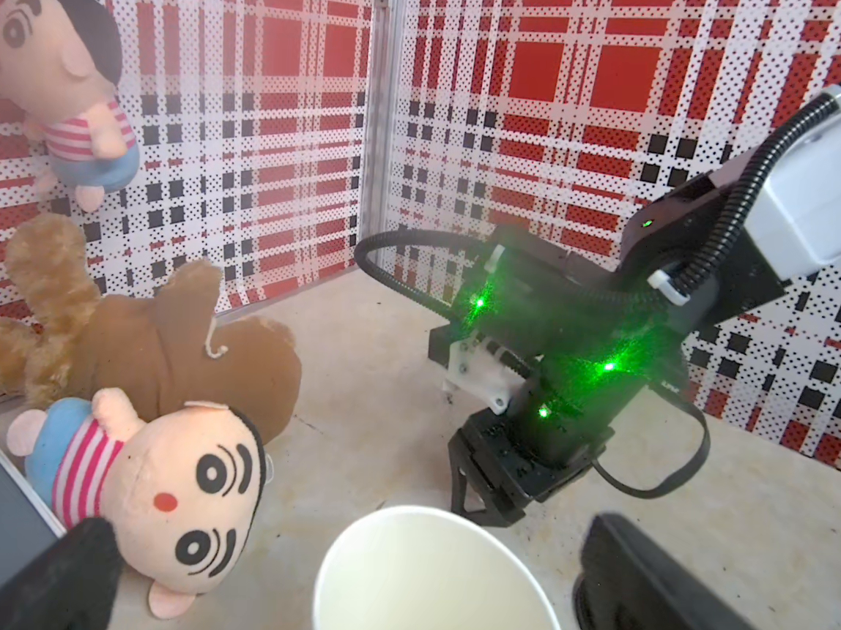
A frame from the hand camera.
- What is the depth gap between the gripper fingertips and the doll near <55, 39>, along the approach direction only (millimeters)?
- Around 367 millimeters forward.
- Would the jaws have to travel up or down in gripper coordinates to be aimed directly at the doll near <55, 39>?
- In the gripper's own frame, the vertical direction toward the doll near <55, 39> is up.
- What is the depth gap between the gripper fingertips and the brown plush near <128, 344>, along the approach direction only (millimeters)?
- Around 276 millimeters forward.
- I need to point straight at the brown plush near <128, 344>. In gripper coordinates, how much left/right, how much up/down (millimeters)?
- Move 184 millimeters to the left and 156 millimeters down.
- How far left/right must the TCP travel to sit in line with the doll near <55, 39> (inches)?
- 9.3 inches to the left or so.
